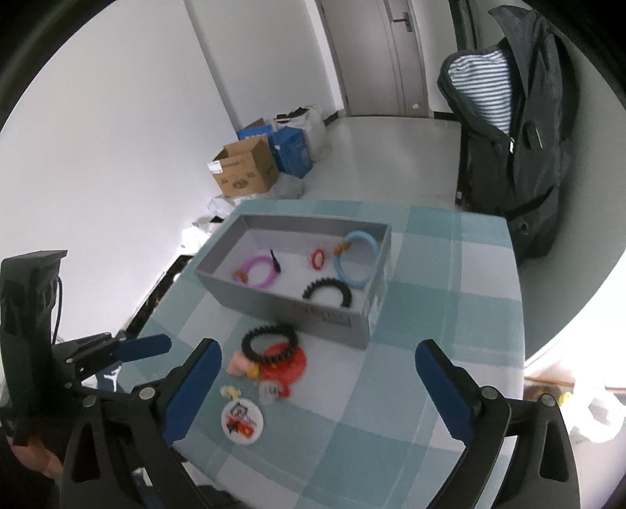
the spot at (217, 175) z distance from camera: 101.7 cm
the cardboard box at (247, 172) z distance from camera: 98.4 cm
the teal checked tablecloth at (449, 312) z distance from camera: 20.0 cm
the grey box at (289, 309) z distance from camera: 19.3 cm
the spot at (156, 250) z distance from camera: 91.1 cm
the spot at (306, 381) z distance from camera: 19.3 cm
